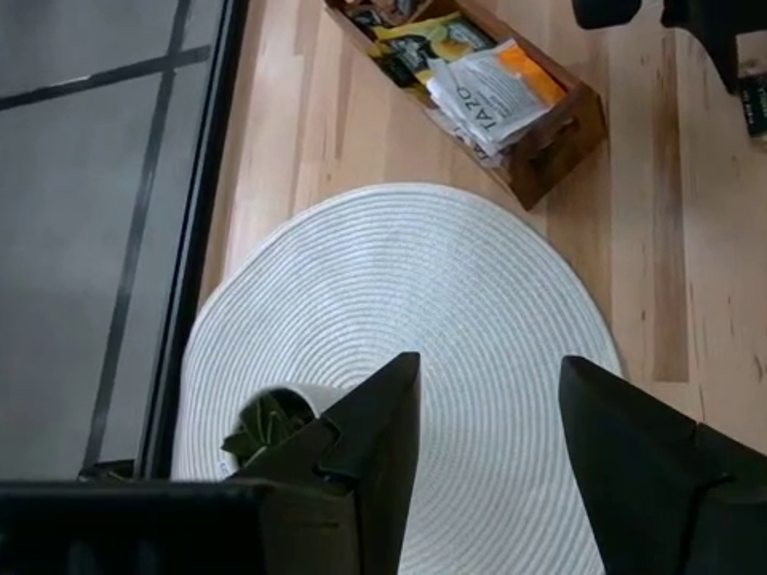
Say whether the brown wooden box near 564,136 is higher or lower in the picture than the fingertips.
The brown wooden box near 564,136 is higher in the picture.
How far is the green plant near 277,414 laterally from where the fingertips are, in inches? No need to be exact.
My estimate is 5 in left.
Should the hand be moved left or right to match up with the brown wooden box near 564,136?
Right!
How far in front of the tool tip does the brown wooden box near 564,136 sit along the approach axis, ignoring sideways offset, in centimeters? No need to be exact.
About 25 cm along the axis.
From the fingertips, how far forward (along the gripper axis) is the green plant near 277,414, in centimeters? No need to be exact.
It's 17 cm.
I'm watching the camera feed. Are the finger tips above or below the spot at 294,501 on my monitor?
The finger tips appear above the spot at 294,501 in the camera image.
